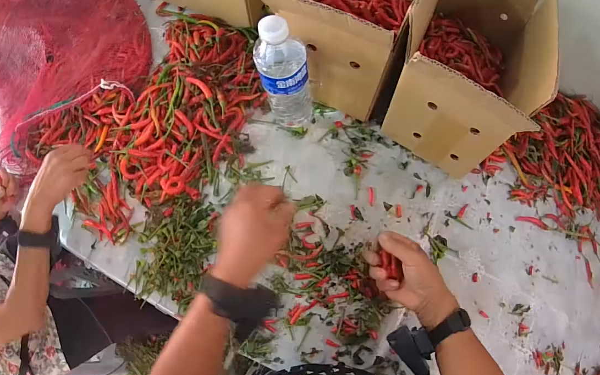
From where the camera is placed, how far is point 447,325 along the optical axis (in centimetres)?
35.4

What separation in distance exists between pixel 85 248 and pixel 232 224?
310 millimetres

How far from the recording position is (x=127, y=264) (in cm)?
47.8

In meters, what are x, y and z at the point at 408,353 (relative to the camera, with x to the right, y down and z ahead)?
(0.137, 0.188, 0.353)

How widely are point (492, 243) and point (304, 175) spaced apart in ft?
1.085

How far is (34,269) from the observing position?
1.279 feet

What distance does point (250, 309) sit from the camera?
379mm

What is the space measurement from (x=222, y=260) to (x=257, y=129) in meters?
0.252

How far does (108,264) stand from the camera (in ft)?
1.573

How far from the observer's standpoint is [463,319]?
35.2 centimetres

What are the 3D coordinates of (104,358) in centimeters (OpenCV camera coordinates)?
(-71.8, 62.0, 98.2)

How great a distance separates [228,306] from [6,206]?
0.535 metres

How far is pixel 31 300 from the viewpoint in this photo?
1.297ft

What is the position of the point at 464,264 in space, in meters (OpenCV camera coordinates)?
(0.263, 0.107, 0.477)

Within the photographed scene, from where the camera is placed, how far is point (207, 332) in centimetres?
32.7

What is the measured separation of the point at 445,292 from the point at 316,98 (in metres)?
0.343

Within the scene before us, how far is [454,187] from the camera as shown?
51.5 cm
